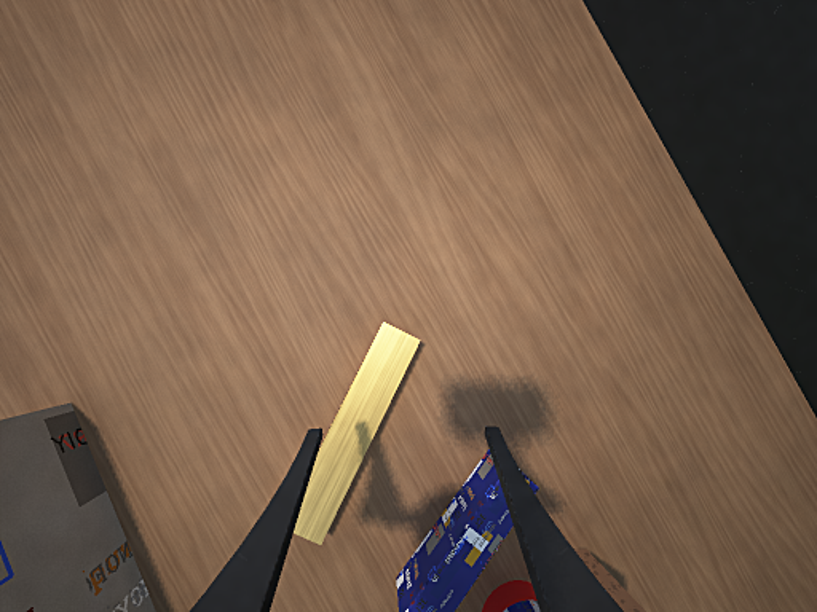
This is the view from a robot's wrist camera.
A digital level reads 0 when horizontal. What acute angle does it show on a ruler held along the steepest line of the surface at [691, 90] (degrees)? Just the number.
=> 90
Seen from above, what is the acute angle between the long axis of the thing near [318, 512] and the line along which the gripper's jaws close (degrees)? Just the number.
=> 63
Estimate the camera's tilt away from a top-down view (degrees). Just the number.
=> 7
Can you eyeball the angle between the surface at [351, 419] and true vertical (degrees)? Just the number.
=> 90
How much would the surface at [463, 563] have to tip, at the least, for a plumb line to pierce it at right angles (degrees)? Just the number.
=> 0
